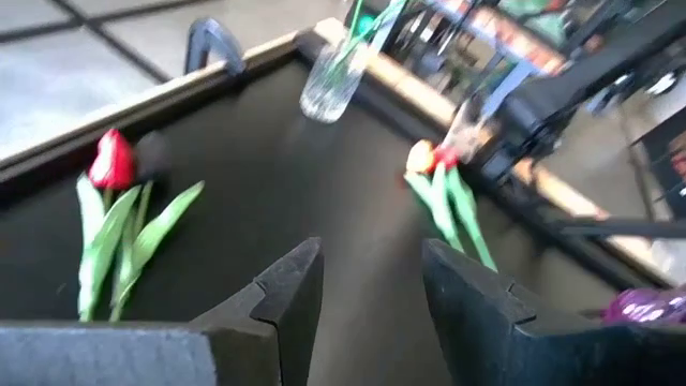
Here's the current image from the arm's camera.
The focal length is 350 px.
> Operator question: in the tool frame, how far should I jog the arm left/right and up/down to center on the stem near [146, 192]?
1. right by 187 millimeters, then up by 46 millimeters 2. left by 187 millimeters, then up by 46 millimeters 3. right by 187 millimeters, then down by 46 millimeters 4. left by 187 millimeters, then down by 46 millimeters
4
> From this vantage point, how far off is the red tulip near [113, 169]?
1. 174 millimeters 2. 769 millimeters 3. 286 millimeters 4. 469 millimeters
3
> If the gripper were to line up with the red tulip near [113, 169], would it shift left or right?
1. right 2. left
2
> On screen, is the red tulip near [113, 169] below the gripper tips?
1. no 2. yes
1
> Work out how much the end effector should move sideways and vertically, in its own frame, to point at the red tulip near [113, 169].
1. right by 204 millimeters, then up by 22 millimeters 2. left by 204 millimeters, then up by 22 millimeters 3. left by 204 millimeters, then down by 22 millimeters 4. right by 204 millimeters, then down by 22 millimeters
3
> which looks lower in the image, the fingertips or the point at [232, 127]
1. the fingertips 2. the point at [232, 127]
1
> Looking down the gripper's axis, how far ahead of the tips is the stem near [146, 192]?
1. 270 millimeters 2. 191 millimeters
2
